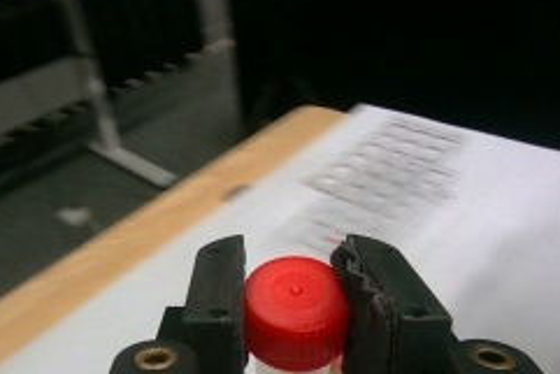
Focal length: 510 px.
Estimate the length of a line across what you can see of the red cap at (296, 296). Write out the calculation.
Physical size: about 2.1 cm
Opposite edges: (296, 256), (296, 370)
Size in the image = 370 - 256 = 114 px
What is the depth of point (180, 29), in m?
2.498
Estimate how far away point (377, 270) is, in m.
0.085
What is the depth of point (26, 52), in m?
1.898
